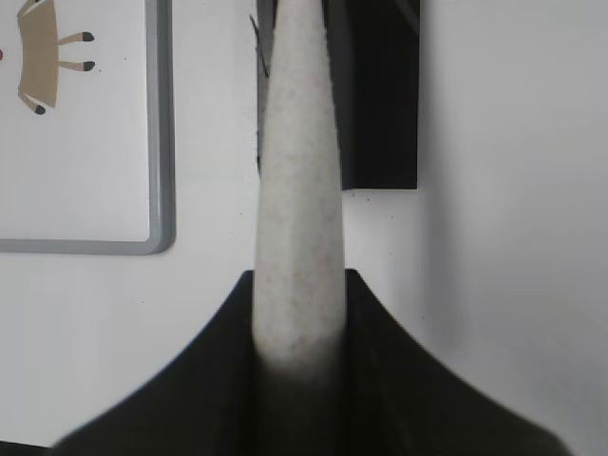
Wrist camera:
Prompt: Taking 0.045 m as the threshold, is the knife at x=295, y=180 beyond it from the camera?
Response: yes

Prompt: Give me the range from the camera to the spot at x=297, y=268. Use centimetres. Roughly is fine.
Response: The camera is 9 cm from the spot at x=297, y=268.

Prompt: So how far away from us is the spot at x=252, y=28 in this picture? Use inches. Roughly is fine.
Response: The spot at x=252, y=28 sits about 10 in away.

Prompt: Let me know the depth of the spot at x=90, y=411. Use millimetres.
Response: That's 281 mm.

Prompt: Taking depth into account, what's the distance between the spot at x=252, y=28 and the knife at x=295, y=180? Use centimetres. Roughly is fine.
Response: Best guess: 18 cm.

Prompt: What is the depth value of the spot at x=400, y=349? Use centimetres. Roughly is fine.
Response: It's 8 cm away.

